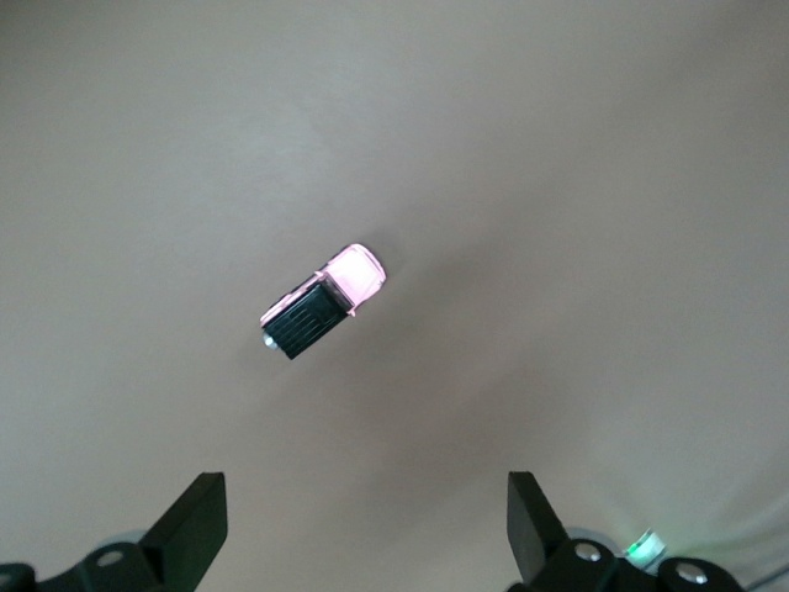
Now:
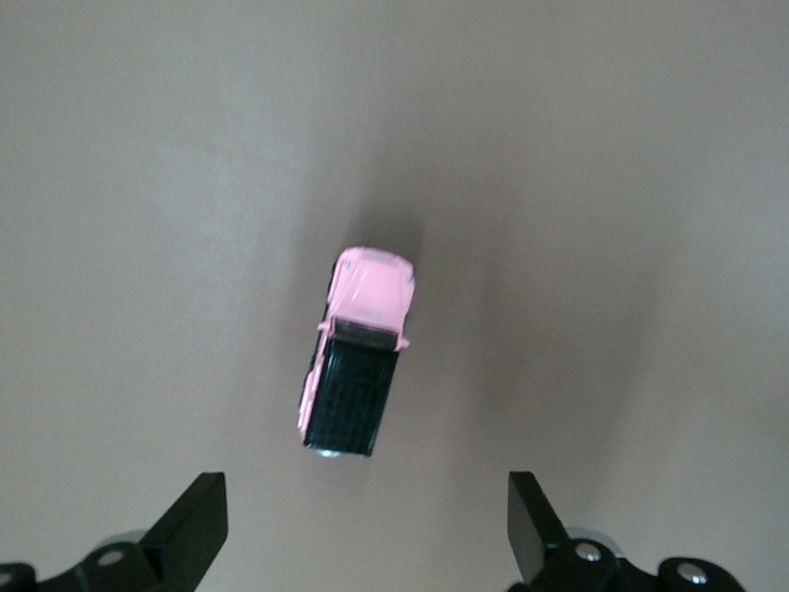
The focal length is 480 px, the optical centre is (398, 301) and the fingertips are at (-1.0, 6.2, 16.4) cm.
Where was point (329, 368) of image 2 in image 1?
[305, 297]
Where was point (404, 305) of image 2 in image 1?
[367, 294]
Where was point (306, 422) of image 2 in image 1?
[270, 317]
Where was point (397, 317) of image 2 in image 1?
[359, 298]
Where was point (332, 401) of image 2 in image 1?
[294, 315]
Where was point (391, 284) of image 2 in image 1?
[368, 278]
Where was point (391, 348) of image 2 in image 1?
[345, 310]
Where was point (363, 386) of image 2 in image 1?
[316, 319]
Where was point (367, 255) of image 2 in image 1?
[366, 255]
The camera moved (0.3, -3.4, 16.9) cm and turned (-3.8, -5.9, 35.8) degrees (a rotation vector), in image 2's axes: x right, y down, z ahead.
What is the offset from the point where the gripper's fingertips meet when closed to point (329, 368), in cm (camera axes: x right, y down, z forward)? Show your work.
Match in image 1: (305, 297)
Lens distortion: small
With the camera's turn undone = (305, 297) rotated by (3.8, 5.9, -35.8) degrees = (358, 307)
Parallax in y = 307 - 368 = -61 px
Pixels from centre = 307 - 301 = 6 px
Depth = (focal length × move down - pixels from centre × move ahead) / parallax = (480 × (-3.4) - 6 × 16.9) / (-61) = (-1632 - 101.4) / (-61) = -1733.4 / (-61) = 28.4 cm
Right of the camera = (x - centre x) × depth / focal length = (329 - 398) × 28.4 / 480 = -4.1 cm
Down from the camera = (y - centre y) × depth / focal length = (368 - 301) × 28.4 / 480 = 4.0 cm
From the fingertips = (right, down, depth) - fingertips = (-4.1, 4.0, 28.4) - (-1.0, 6.2, 16.4) = (-3.1, -2.2, 12.0) cm
Between the fingers? no
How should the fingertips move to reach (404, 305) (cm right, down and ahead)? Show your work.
Match in image 1: (367, 294)
Lens distortion: small
With the camera's turn undone = (367, 294) rotated by (3.8, 5.9, -35.8) degrees = (405, 269)
Parallax in y = 269 - 305 = -36 px
Pixels from centre = 269 - 301 = -32 px
Depth = (focal length × move down - pixels from centre × move ahead) / parallax = (480 × (-3.4) - (-32) × 16.9) / (-36) = (-1632 - (-540.8)) / (-36) = -1091.2 / (-36) = 30.3 cm
Right of the camera = (x - centre x) × depth / focal length = (404 - 398) × 30.3 / 480 = 0.4 cm
Down from the camera = (y - centre y) × depth / focal length = (305 - 301) × 30.3 / 480 = 0.3 cm
From the fingertips = (right, down, depth) - fingertips = (0.4, 0.3, 30.3) - (-1.0, 6.2, 16.4) = (1.4, -5.9, 13.9) cm
Between the fingers? no
